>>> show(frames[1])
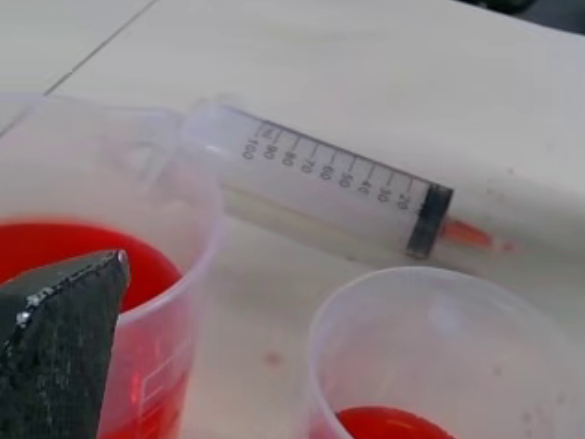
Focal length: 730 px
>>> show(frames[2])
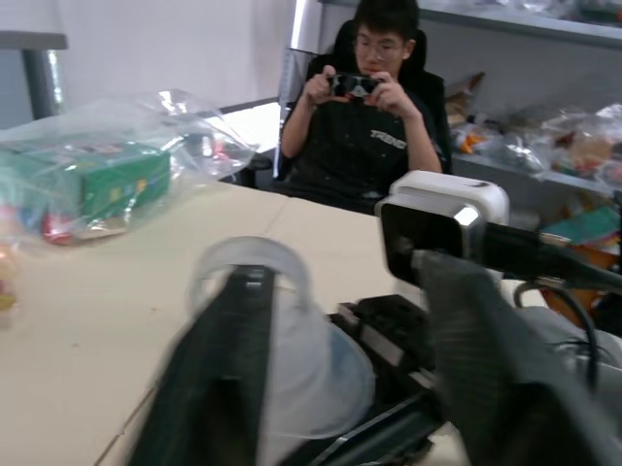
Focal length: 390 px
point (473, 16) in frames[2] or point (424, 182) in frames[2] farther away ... Point (473, 16) in frames[2].
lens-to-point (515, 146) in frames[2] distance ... 1.40 m.
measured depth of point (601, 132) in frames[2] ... 1.33 m.
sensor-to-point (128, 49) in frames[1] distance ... 0.46 m.
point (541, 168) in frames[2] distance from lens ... 1.38 m.
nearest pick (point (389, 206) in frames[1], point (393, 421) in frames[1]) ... Point (393, 421) in frames[1].
